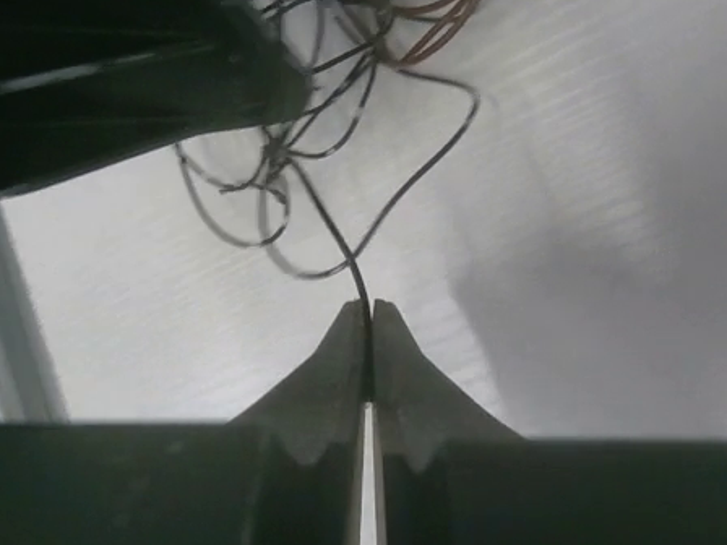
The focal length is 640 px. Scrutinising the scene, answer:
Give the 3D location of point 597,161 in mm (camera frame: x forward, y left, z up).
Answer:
(157, -59, 28)

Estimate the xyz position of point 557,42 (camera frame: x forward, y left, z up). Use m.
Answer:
(0.160, -0.050, 0.059)

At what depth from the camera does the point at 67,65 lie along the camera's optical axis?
0.104 m

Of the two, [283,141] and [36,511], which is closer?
[36,511]

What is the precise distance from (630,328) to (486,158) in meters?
0.058

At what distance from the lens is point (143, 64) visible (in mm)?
113

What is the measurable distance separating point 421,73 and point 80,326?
0.535ft

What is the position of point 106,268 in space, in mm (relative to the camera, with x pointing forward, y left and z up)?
(238, 96, 2)

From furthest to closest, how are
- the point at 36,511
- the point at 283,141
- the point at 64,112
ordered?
the point at 283,141
the point at 64,112
the point at 36,511

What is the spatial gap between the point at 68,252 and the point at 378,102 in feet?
0.462

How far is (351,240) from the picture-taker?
0.190m

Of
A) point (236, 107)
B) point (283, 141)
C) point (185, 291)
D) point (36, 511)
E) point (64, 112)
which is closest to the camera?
point (36, 511)

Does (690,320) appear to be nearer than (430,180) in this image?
Yes

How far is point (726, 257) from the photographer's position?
0.146 metres

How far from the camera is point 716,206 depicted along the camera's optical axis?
5.77 inches

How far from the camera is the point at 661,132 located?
0.151 meters

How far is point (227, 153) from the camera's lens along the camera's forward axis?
208mm

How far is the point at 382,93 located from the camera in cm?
18.2

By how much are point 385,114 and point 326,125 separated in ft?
0.064

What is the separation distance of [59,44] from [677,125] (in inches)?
5.25

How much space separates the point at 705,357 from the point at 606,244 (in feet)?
0.116

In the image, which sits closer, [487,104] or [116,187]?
[487,104]

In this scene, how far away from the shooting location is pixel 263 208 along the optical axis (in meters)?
0.203
